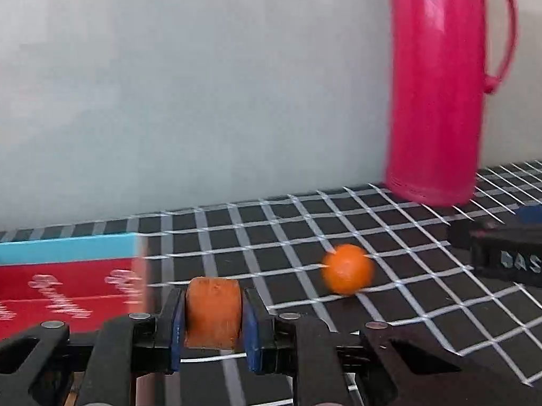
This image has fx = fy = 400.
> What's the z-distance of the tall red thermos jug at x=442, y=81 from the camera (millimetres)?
I'd estimate 398 millimetres.
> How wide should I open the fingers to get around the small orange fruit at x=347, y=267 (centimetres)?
My estimate is 4.0 centimetres.
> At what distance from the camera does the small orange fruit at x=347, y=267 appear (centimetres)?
30.0 centimetres.
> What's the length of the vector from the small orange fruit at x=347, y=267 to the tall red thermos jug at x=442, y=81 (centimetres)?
Just about 27.5 centimetres.
